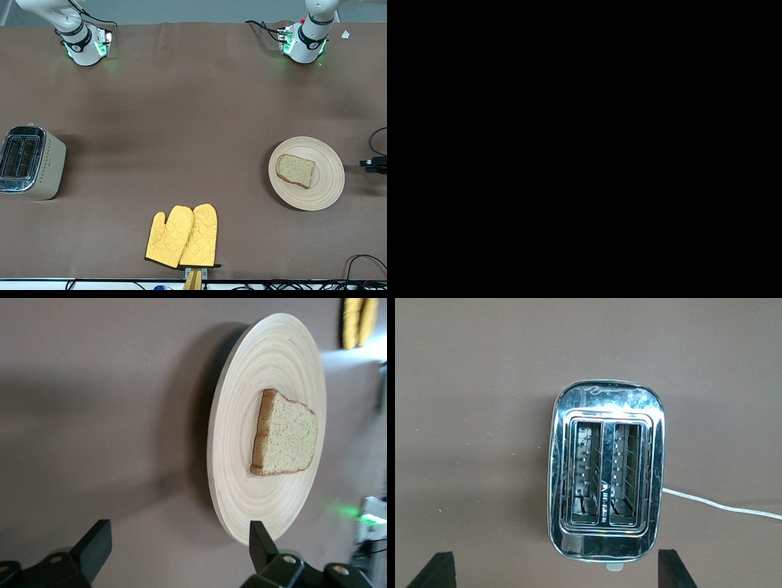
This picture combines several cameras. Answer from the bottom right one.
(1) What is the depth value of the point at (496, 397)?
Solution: about 24.7 inches
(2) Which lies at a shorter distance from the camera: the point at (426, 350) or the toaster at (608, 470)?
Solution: the toaster at (608, 470)
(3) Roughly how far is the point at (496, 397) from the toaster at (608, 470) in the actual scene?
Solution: about 11.0 inches
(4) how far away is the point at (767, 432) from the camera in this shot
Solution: about 26.0 inches
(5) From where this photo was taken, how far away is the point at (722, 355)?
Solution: about 25.5 inches
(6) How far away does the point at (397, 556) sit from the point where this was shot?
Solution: about 25.1 inches
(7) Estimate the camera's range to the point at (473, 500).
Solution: about 25.1 inches
